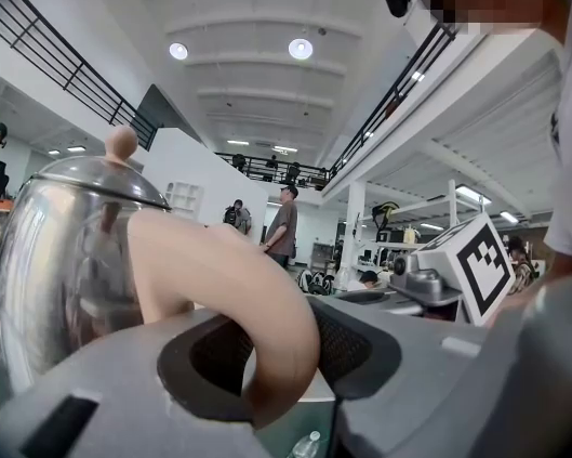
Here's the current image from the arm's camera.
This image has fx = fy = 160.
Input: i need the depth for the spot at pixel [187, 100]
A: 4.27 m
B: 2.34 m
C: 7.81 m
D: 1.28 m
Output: A
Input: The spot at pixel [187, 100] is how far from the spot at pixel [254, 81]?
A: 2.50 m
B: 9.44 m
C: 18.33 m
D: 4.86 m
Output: A
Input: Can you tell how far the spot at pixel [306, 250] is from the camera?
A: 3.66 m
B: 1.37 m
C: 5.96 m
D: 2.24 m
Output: C
